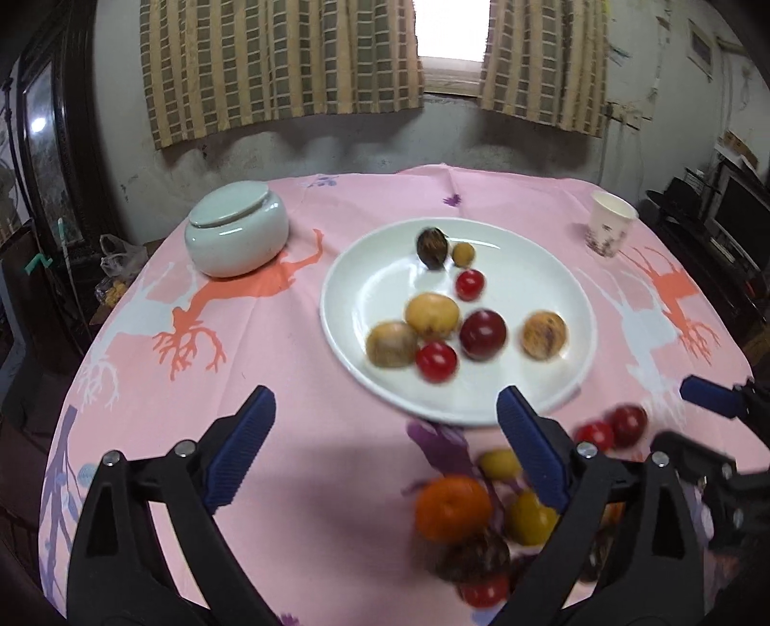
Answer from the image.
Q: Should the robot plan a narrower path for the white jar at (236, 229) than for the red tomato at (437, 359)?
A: No
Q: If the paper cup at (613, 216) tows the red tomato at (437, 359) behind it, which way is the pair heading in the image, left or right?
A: Right
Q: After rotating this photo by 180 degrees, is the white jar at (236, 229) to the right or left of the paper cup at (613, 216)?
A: Right
